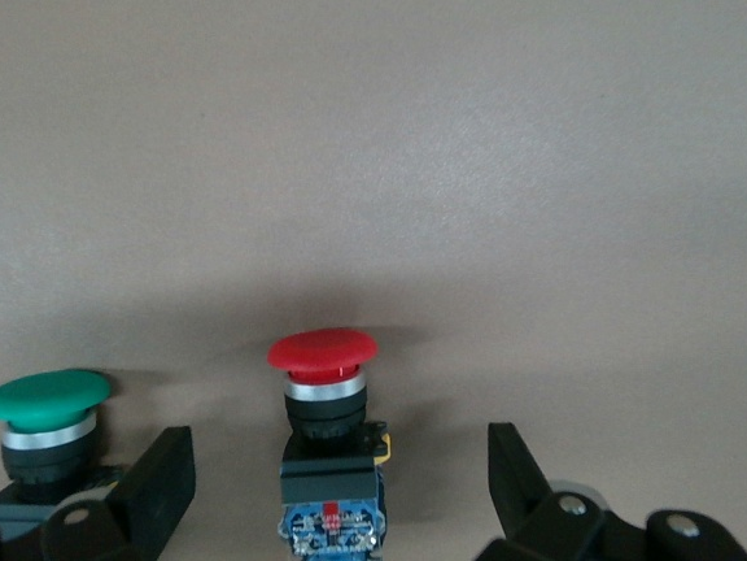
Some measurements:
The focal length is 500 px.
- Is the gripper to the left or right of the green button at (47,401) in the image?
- right
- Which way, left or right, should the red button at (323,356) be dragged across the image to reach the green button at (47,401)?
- left
